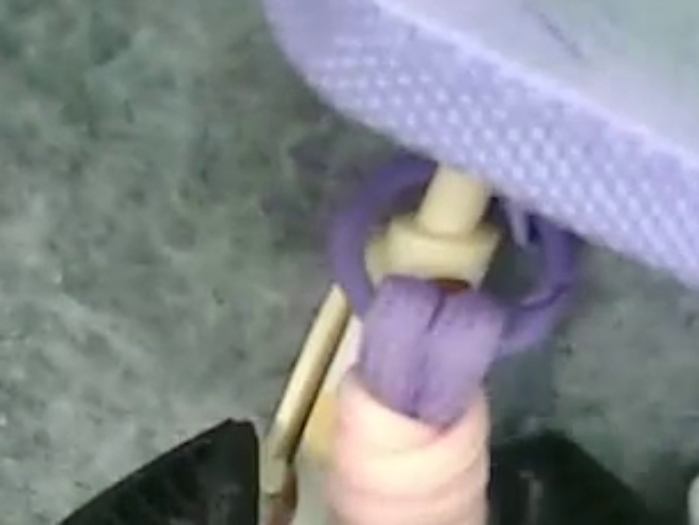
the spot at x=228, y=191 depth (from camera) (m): 0.110
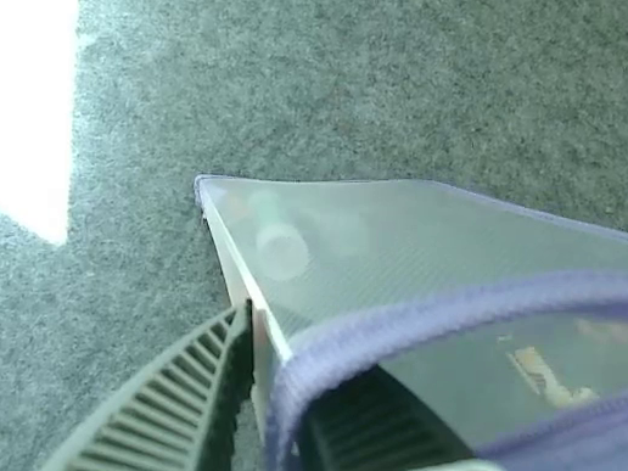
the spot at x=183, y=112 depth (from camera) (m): 0.294
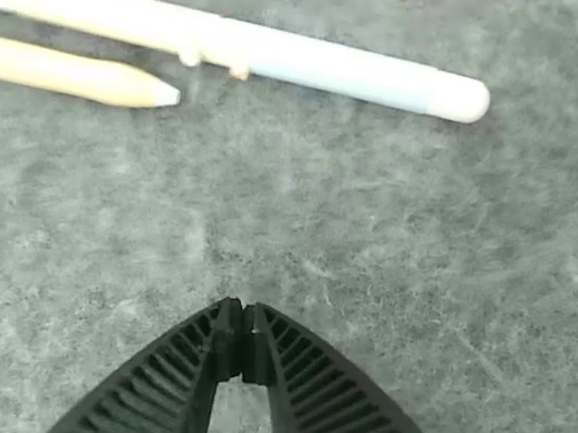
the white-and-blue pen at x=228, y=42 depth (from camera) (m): 0.138
